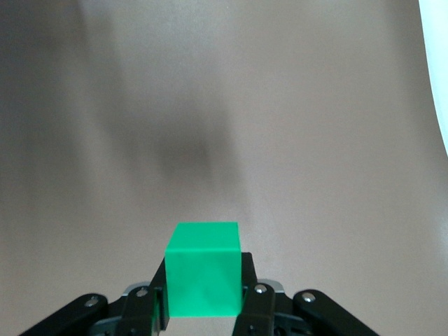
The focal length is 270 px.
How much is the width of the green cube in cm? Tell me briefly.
Best guess: 3.5cm.
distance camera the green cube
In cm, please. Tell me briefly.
I'd say 12.3cm.
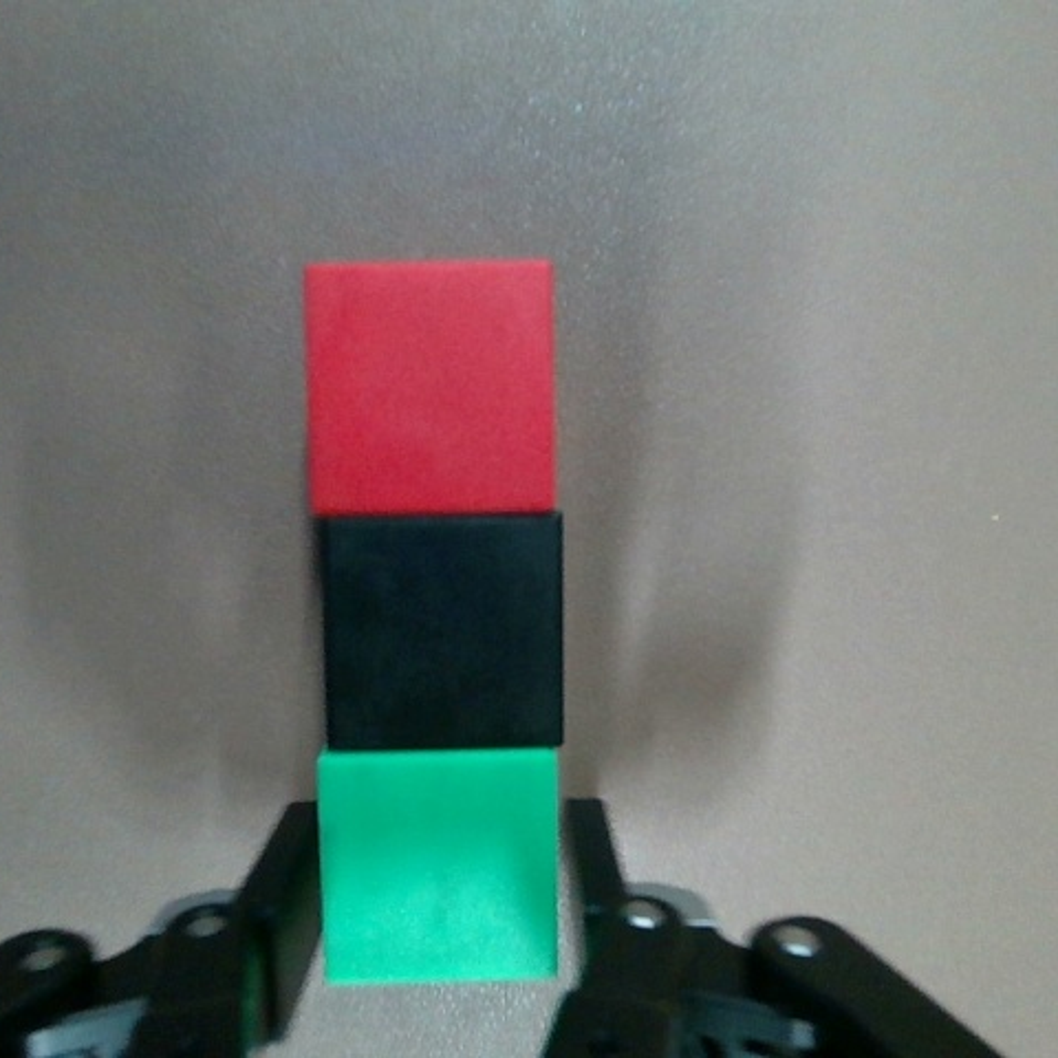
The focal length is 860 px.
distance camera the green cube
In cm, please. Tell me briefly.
I'd say 12.2cm.
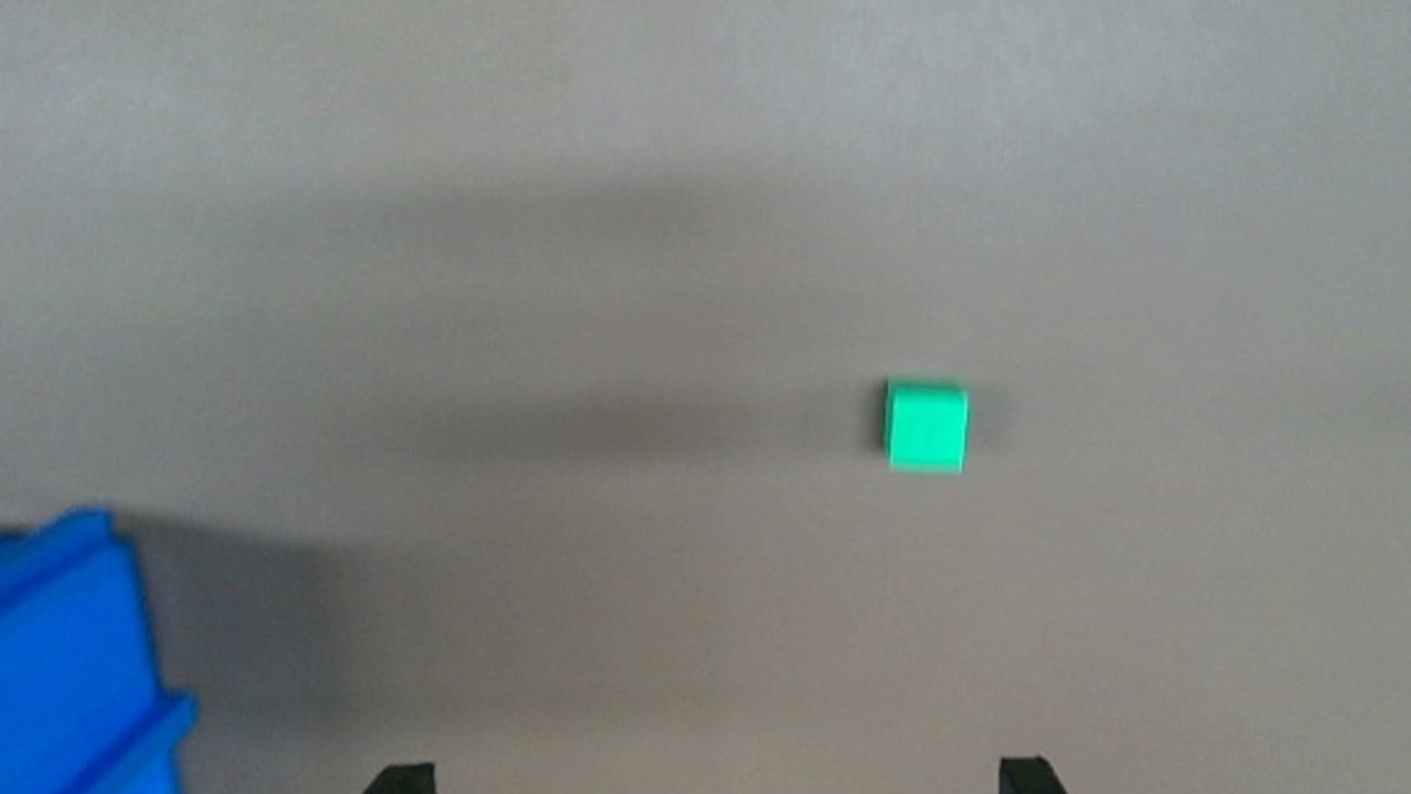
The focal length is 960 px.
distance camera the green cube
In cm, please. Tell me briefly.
I'd say 45.5cm.
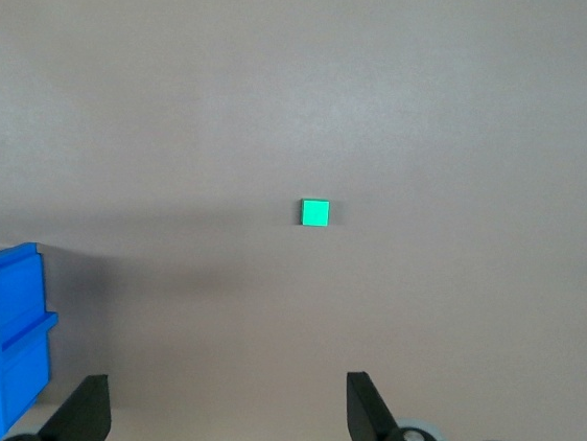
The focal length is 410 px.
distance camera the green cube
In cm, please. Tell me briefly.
I'd say 57.7cm.
